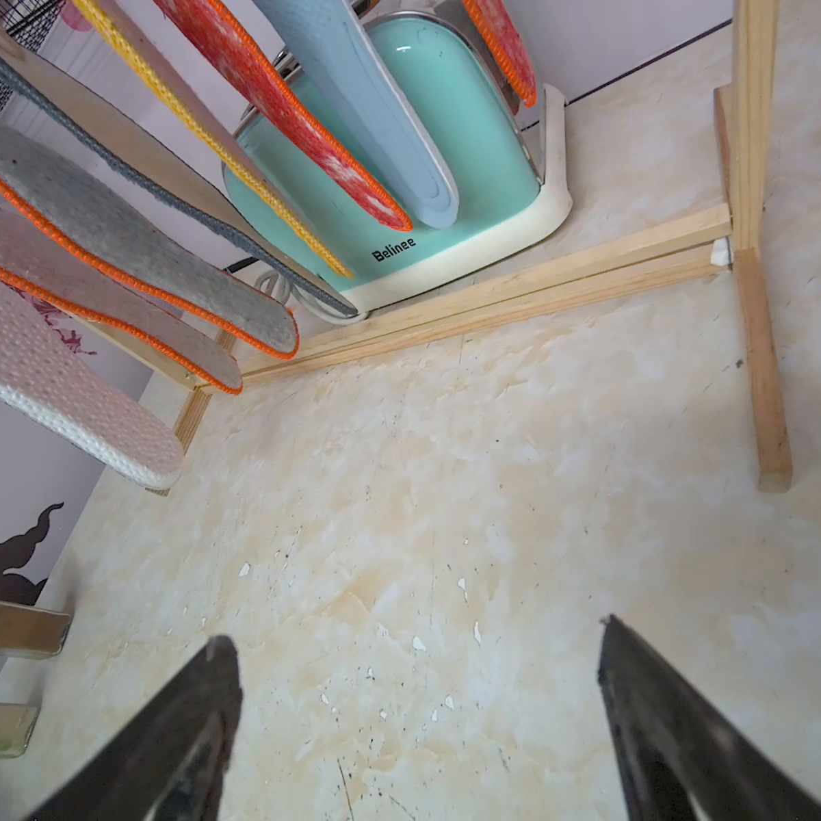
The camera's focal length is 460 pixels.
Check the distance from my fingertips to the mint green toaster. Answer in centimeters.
33.1 cm

